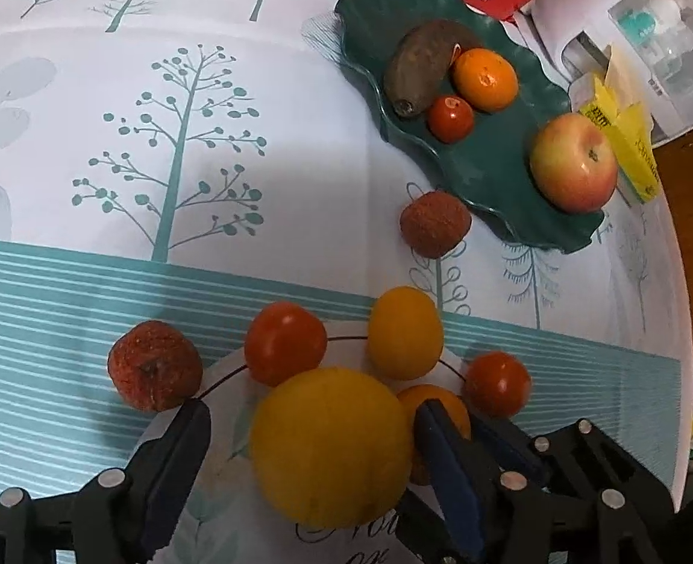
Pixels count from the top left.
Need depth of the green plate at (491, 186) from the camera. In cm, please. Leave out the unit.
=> 20.8
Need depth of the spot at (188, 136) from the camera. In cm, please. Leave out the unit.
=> 14.7
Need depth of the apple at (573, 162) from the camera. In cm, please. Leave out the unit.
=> 19.7
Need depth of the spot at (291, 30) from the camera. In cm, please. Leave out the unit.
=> 19.1
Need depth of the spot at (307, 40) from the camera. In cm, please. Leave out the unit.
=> 19.2
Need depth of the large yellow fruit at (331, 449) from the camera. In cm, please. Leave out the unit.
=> 9.2
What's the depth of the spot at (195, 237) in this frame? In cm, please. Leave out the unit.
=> 13.8
